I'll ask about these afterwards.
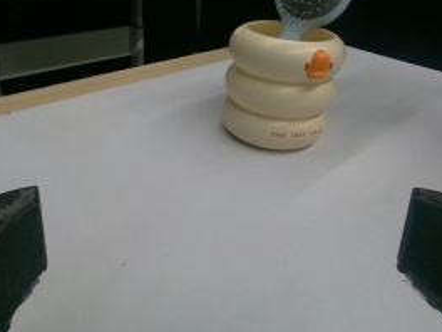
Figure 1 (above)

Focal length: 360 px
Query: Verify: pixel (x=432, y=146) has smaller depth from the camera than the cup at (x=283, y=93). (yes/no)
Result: no
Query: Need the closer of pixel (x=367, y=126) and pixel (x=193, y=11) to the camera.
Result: pixel (x=367, y=126)
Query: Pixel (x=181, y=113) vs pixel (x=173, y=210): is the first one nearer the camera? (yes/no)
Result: no
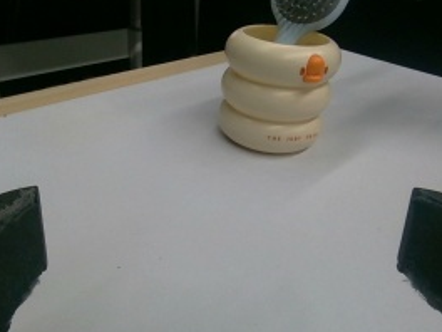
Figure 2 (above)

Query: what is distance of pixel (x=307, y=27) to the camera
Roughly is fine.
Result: approx. 336 mm
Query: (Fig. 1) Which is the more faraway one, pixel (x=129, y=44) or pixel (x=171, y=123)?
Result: pixel (x=129, y=44)
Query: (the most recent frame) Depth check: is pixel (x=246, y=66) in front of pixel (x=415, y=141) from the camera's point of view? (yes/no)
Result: yes
